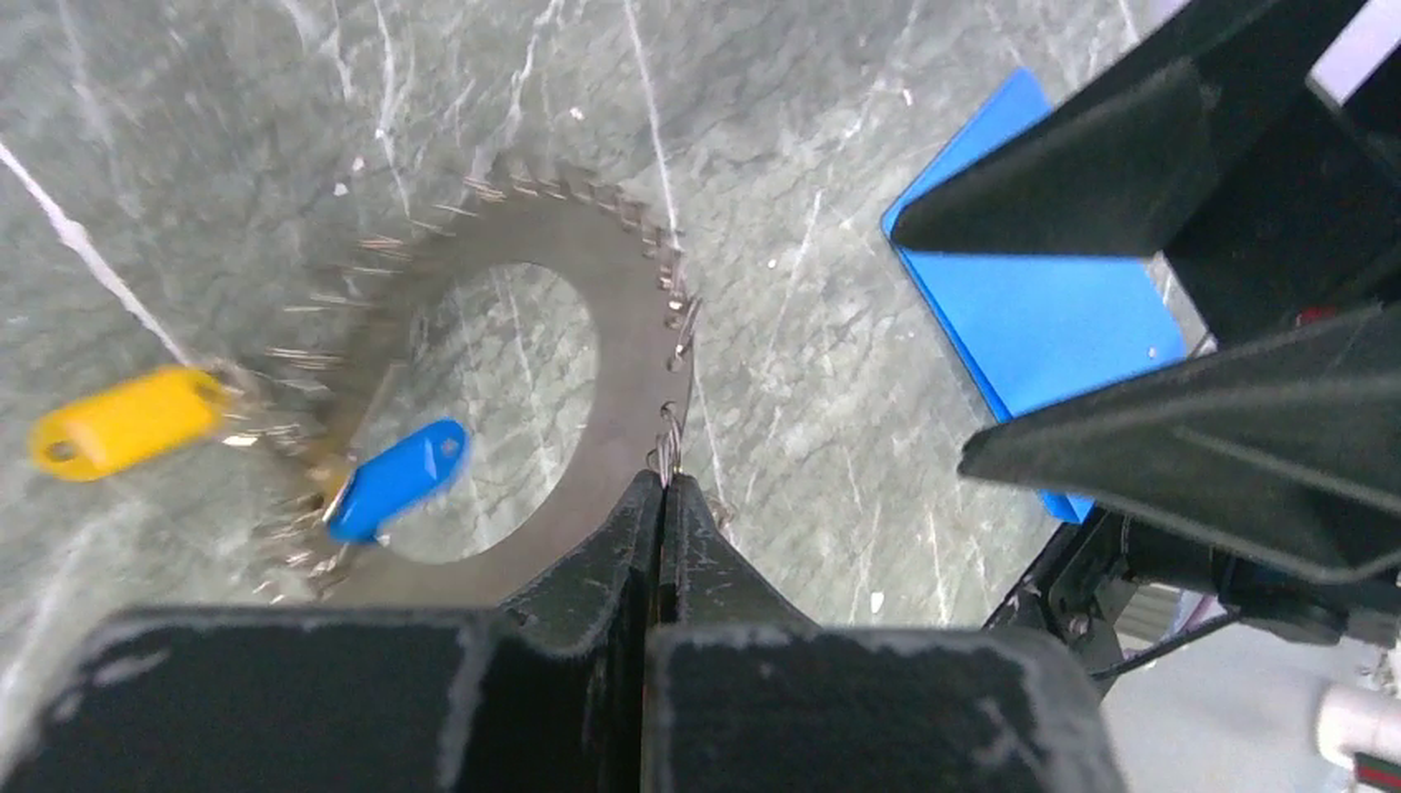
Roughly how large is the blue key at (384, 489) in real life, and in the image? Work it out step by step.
Real span ≈ 5.5 cm
Endpoints: (328, 533), (463, 429)
Span in the image = √((463 − 328)² + (533 − 429)²) = 170 px
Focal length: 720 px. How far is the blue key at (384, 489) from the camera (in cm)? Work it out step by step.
Distance from the camera = focal length × real span / span in the image = 720 × 5.5 / 170 = 23.3 cm
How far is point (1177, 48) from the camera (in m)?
0.150
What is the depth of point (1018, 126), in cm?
41.6
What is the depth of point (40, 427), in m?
0.200
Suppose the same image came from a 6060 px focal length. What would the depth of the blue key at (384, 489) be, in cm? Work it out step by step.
Distance from the camera = focal length × real span / span in the image = 6060 × 5.5 / 170 = 196.1 cm
